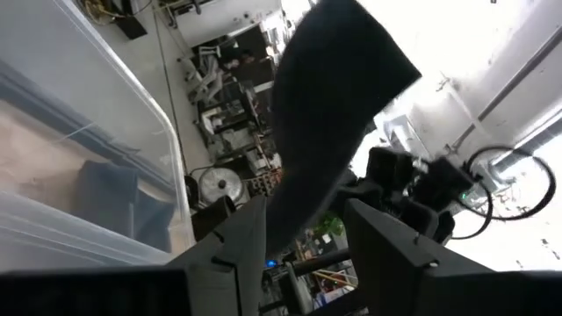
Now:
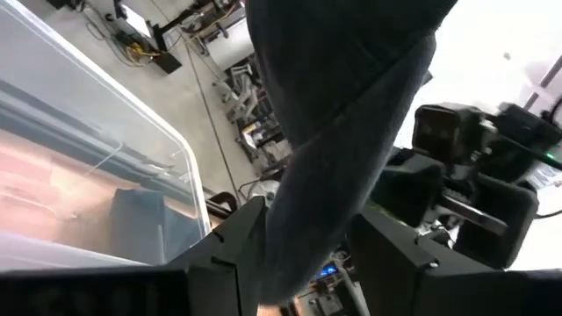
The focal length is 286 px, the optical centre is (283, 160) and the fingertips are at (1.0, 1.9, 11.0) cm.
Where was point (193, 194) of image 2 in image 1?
[174, 178]
